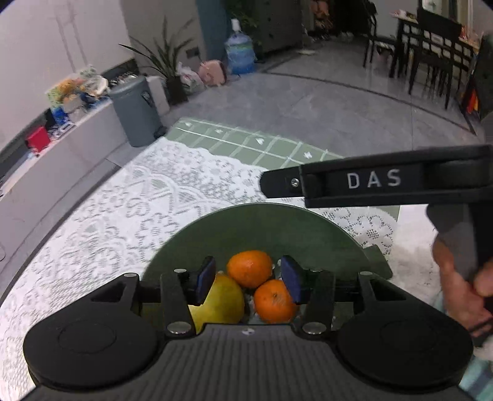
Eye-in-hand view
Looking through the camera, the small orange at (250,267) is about 21.1 cm away.
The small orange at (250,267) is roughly 4.3 cm across.
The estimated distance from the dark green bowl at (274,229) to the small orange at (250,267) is 4.5 cm.
